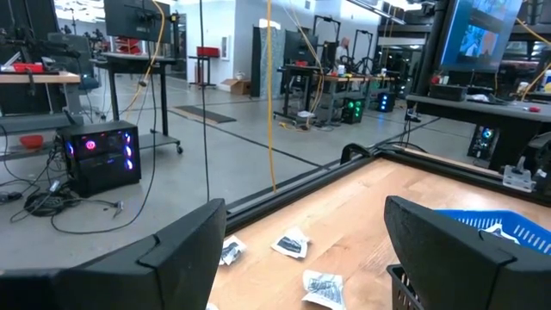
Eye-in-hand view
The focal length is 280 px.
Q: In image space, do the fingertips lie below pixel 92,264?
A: no
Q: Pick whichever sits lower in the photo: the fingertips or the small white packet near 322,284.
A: the small white packet near 322,284
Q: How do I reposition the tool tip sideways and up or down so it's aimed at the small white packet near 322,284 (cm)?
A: 3.9 cm right / 18.3 cm down
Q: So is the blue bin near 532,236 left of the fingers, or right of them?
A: right
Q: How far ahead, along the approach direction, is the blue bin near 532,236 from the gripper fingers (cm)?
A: about 22.0 cm
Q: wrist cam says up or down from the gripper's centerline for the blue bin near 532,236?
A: down
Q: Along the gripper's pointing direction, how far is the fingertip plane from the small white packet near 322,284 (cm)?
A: about 14.7 cm
